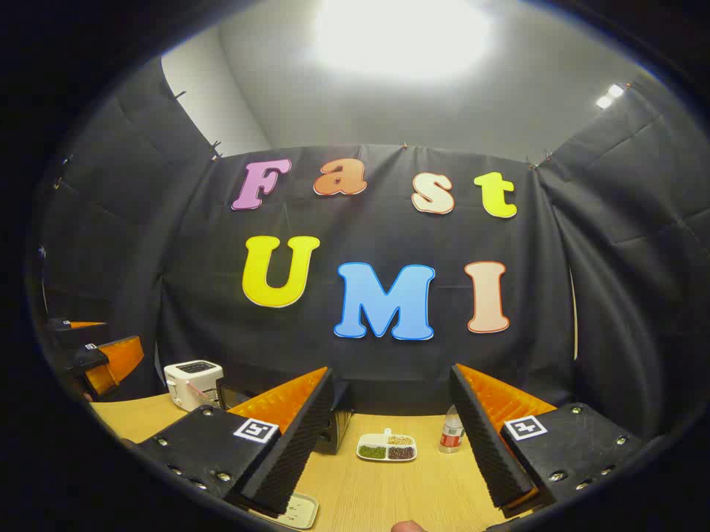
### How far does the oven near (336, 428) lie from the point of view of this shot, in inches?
17.1 inches

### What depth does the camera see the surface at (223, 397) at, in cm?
47.6 centimetres

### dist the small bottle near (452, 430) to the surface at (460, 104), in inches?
97.0 inches

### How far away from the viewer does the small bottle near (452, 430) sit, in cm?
39.7 centimetres

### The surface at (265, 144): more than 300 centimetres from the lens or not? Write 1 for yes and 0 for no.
0

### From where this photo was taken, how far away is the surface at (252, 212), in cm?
96.4 centimetres

